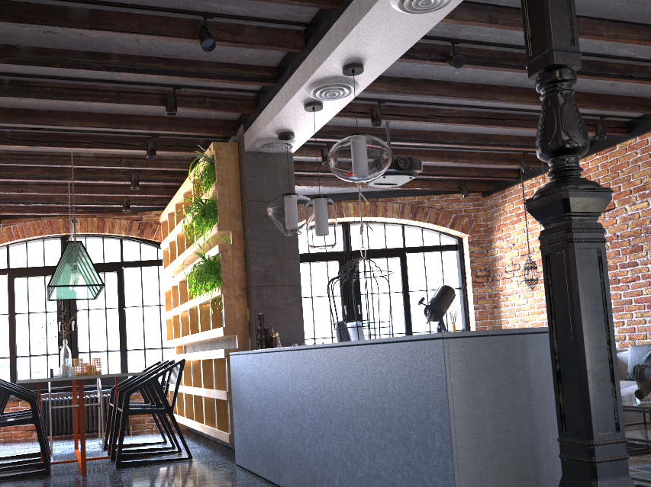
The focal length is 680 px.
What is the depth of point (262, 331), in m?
5.037
